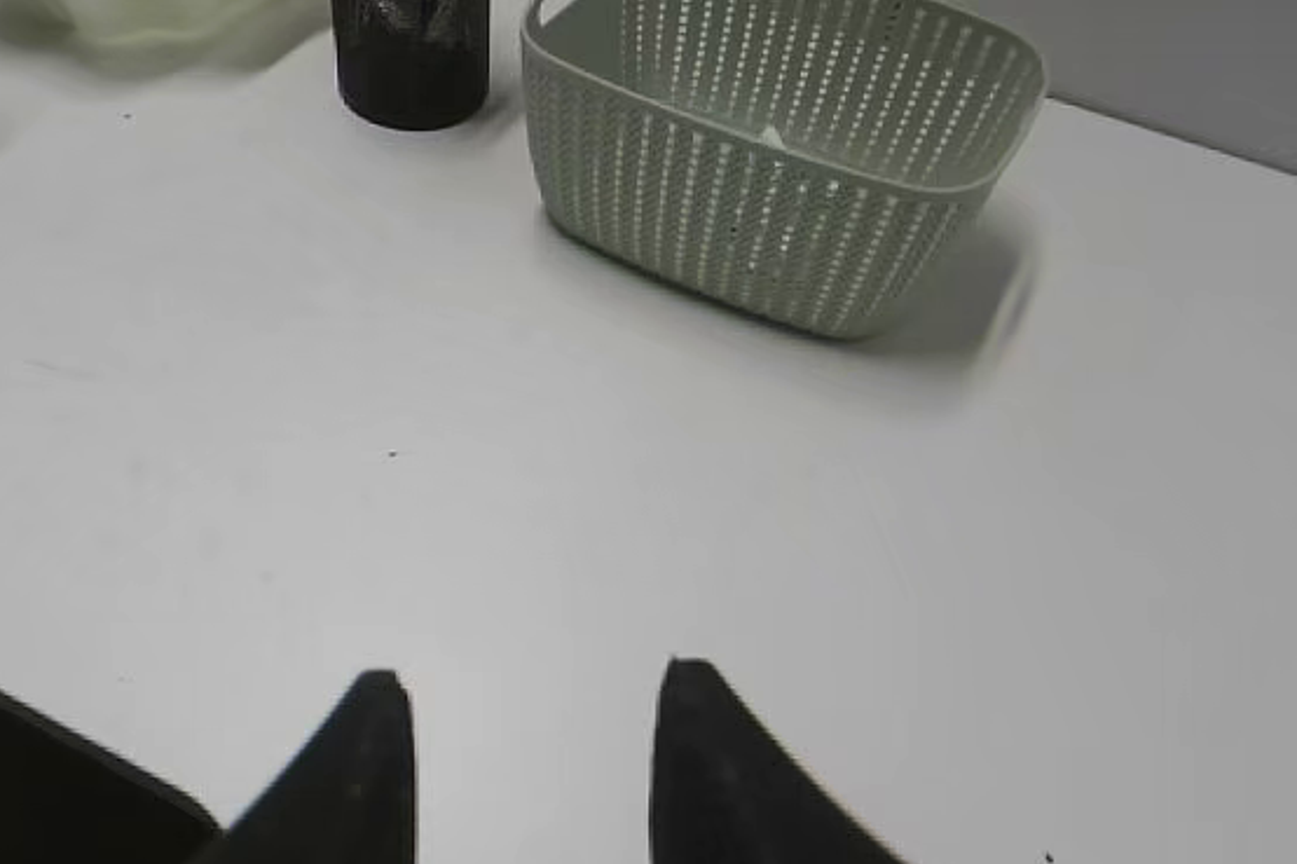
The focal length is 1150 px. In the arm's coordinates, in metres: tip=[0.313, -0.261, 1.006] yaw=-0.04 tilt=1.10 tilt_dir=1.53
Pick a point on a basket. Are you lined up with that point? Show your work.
Basket: pixel (785, 155)
Where the gripper would land if lowered vertically: below the picture
Offset right in the picture ≈ 0.097 m
Offset up in the picture ≈ 0.315 m
Picture right, in the arm's axes = (cos(yaw), sin(yaw)) = (cos(-0.04), sin(-0.04)) = (0.999, -0.040)
Picture up, in the arm's axes = (-sin(yaw), cos(yaw)) = (0.040, 0.999)
Move = offset right × picture right + offset up × picture up = 0.097 × (0.999, -0.040) + 0.315 × (0.040, 0.999) = (0.110, 0.311) m
Goal = tip + move = (0.313, -0.261) + (0.110, 0.311) = (0.423, 0.050) m
Length of the move = √(0.110² + 0.311²) = 0.330 m
Lined up (within 0.02 m)? 0.330 ≥ 0.02, so no
